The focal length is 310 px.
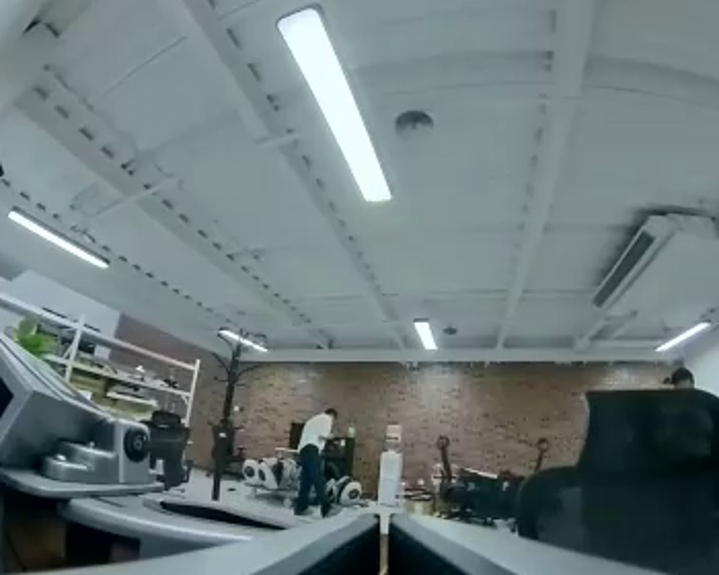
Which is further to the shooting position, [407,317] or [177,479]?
[407,317]

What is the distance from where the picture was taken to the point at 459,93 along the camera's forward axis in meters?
1.651

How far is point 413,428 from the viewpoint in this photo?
4420 millimetres

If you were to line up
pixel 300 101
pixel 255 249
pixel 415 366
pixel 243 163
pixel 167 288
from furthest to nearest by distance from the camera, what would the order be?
pixel 415 366 → pixel 167 288 → pixel 255 249 → pixel 243 163 → pixel 300 101

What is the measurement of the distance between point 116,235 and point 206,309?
1.994 meters

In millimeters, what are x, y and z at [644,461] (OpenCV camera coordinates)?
(470, 262, 333)

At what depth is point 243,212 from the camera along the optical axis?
2770mm

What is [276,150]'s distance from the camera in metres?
1.958

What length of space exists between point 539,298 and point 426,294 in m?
1.433

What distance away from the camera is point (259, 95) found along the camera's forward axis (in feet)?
5.650

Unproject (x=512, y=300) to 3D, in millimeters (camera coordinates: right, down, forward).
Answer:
(1770, 107, 3363)

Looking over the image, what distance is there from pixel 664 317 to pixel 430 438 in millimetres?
3879

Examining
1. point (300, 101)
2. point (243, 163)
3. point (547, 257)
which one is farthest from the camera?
point (547, 257)

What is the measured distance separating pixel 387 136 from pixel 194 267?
2.883 meters

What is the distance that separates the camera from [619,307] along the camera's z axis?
9.429 feet

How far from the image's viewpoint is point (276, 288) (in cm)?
406.1

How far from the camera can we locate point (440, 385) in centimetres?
465.5

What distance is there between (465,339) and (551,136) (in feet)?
11.415

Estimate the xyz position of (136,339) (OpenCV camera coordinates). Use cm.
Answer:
(-378.4, 72.5, 465.0)

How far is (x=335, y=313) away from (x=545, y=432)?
3689 mm

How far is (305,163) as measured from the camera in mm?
2229

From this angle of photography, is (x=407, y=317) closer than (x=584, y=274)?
No
